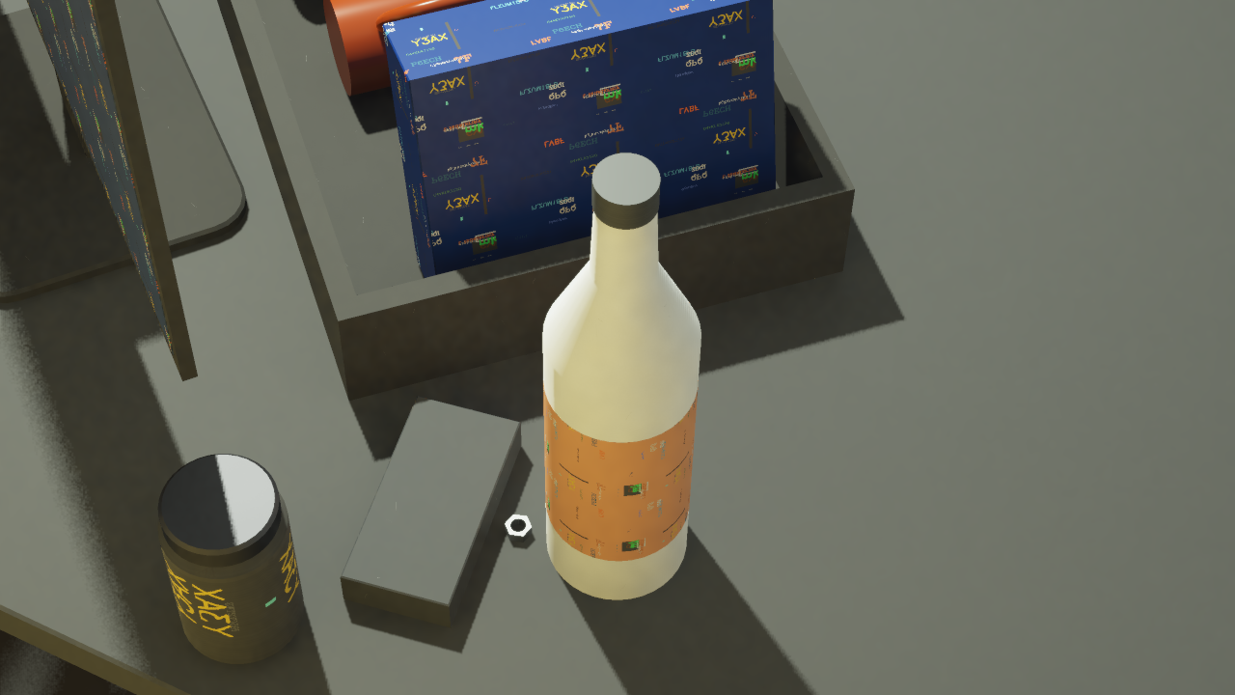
Has the box located at x=568, y=105 got more than 0.8 meters of space between it and the camera?

yes

Tell me the distance from the viewpoint to the nut located at x=518, y=535. Roughly is fine.

I'd estimate 1.3 meters.

The bottle located at x=619, y=400 or pixel x=802, y=271, which one's closer?

That would be the bottle located at x=619, y=400.

What depth does the camera see the jar located at x=231, y=558 at? Roughly is fine.

1.1 meters from the camera.

how far is it the bottle located at x=619, y=400 to the nut located at x=518, y=535
Roughly is fine.

The distance is about 0.2 meters.

Where along the depth axis is pixel x=346, y=166, counting from the camera? Roughly is fine.

Depth: 1.4 meters.

What's the distance from my viewpoint to pixel x=349, y=26? Roughly is fine.

About 1.4 meters from the camera.

distance camera pixel x=69, y=125
Roughly is fine.

1.4 meters, roughly.

